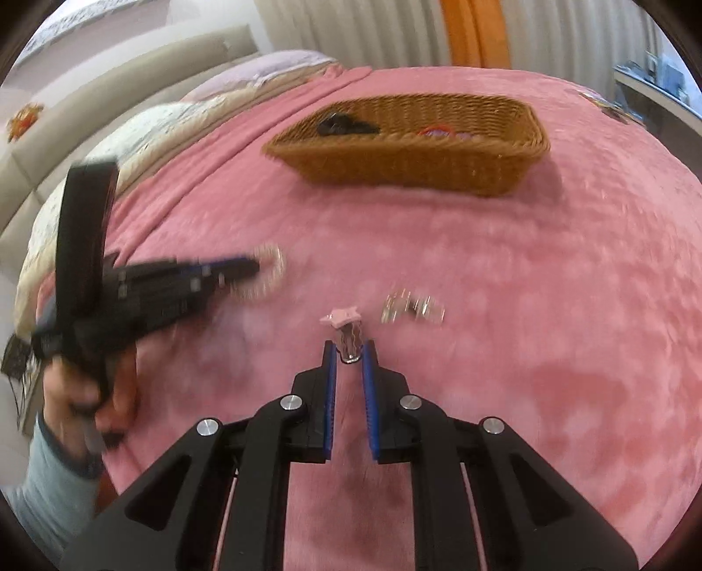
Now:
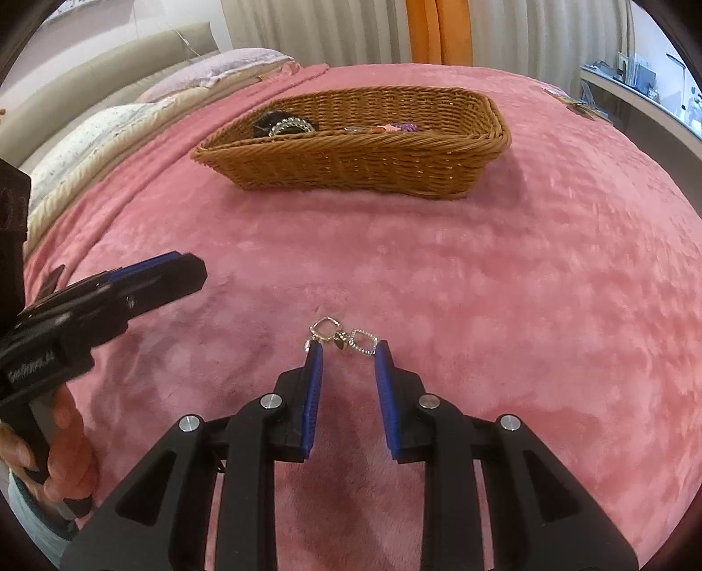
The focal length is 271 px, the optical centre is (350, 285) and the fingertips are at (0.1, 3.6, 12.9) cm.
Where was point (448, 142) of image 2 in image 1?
[498, 147]
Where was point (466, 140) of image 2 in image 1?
[513, 146]
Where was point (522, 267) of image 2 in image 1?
[561, 257]
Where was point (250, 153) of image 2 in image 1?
[323, 151]
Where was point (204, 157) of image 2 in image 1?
[275, 154]
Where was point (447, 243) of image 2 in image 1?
[498, 235]
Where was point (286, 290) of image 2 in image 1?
[358, 273]
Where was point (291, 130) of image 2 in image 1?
[357, 131]
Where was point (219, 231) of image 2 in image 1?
[292, 219]
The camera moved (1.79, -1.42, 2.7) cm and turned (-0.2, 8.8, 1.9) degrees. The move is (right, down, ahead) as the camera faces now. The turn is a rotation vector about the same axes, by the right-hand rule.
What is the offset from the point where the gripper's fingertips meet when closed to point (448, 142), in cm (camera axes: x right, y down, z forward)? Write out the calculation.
Match in image 1: (498, 147)
Lens distortion: too large to triangulate
Depth: about 13.6 cm
Right of the camera: about 5.8 cm
Down from the camera: about -8.4 cm
Offset = (right, down, depth) - fingertips = (5.8, -8.4, 13.6) - (0.1, 3.6, 12.9) = (5.7, -12.0, 0.7) cm
Between the fingers? no
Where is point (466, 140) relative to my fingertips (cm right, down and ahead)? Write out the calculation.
Match in image 1: (513, 146)
Lens distortion: too large to triangulate
Depth: about 13.4 cm
Right of the camera: about 6.9 cm
Down from the camera: about -8.6 cm
Offset = (right, down, depth) - fingertips = (6.9, -8.6, 13.4) - (0.1, 3.6, 12.9) = (6.8, -12.2, 0.5) cm
Between the fingers? no
